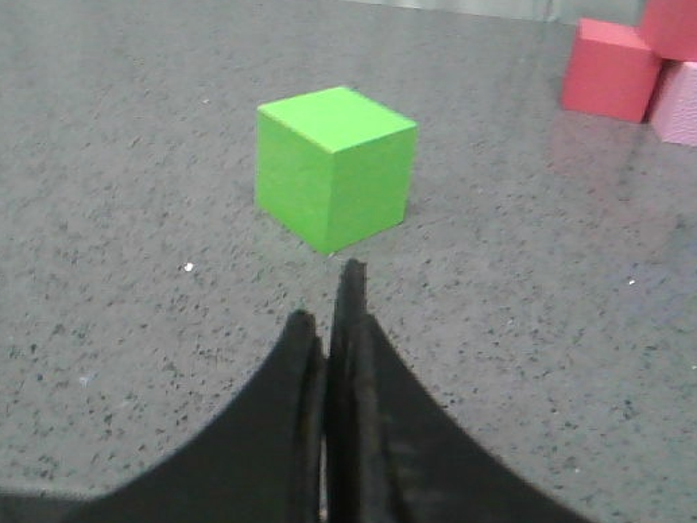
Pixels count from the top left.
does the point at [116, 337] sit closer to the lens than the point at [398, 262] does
yes

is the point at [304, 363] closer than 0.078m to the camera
no

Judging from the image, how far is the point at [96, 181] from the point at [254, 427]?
about 0.328m

